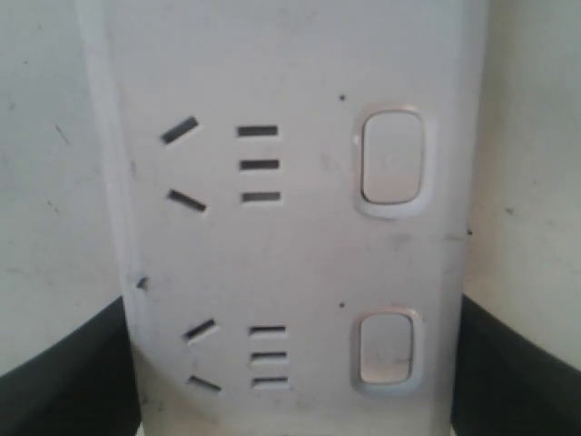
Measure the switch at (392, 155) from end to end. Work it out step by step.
Physical size ≈ 1.5 cm
Opposite edges: (390, 203), (394, 110)
Size in pixels = √((394 − 390)² + (203 − 110)²) = 93 px
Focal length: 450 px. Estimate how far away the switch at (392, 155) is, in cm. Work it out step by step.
Depth = focal length × physical size ÷ size in pixels = 450 × 1.5 ÷ 93 = 7.3 cm
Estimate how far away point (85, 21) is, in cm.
6.7
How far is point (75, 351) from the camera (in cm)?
7.7
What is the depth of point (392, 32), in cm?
6.7
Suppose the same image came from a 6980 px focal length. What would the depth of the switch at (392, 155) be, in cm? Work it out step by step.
Depth = focal length × physical size ÷ size in pixels = 6980 × 1.5 ÷ 93 = 112.6 cm
